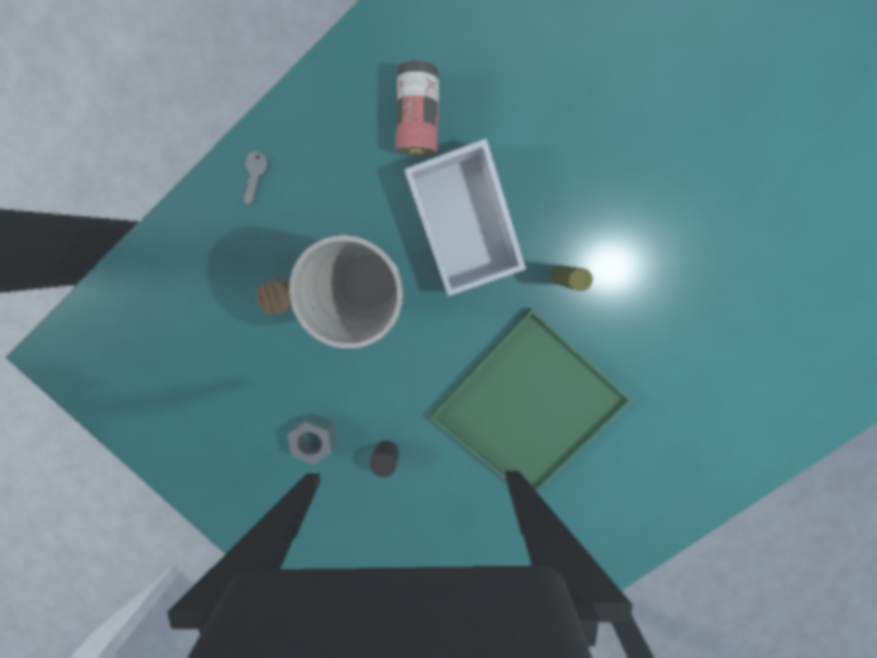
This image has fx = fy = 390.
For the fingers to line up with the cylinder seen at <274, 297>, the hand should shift 13.0cm to the left.
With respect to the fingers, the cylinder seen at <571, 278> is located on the right.
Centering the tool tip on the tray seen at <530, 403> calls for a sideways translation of 10.4cm to the right.
